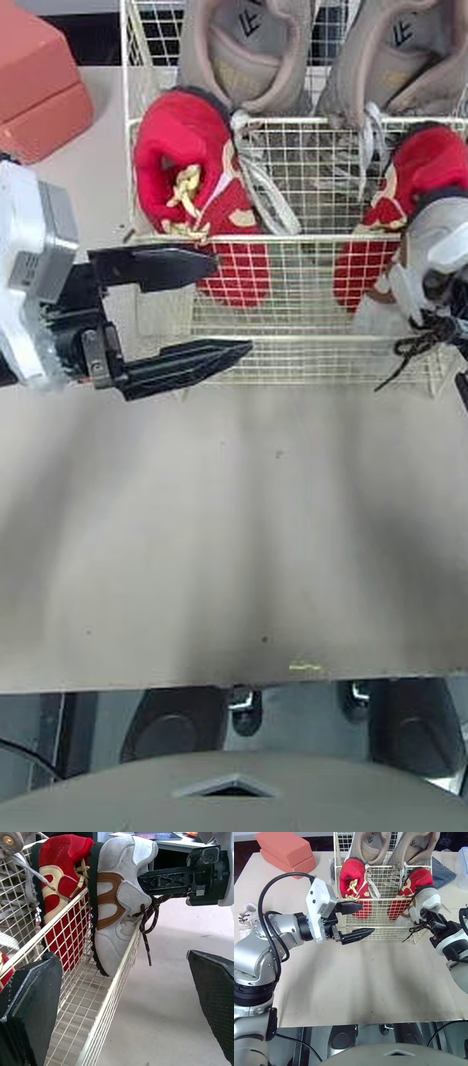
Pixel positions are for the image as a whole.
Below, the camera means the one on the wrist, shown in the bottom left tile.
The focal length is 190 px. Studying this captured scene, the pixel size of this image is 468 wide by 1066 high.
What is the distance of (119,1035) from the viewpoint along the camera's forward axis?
0.230 meters

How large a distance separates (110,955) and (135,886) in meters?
0.086

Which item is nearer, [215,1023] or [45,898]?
[215,1023]

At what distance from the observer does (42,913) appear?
23.1 centimetres

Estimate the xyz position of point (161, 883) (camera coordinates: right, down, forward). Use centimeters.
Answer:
(4.6, -6.9, 20.2)

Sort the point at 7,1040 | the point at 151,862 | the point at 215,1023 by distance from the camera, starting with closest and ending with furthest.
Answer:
the point at 7,1040 → the point at 215,1023 → the point at 151,862

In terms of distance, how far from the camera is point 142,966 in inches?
12.81

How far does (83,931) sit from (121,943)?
2.17 inches

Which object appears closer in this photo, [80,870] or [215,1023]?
[215,1023]

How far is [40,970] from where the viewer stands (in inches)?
2.97

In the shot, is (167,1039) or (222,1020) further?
(167,1039)

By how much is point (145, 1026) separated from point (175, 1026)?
3.7 centimetres

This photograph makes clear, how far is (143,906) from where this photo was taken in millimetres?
205

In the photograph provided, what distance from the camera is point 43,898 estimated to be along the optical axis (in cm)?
21.9

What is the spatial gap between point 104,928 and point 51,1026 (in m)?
0.153

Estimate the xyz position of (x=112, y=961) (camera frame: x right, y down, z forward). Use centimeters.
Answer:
(-0.5, 1.5, 23.8)

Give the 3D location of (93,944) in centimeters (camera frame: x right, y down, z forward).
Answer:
(-2.9, -0.6, 23.7)

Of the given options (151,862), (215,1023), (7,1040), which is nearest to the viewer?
(7,1040)

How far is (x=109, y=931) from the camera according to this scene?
0.221 metres

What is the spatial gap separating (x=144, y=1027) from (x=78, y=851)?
221mm

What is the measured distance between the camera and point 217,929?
41.7cm

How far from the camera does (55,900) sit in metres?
0.216

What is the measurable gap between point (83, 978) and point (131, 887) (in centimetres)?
15.6
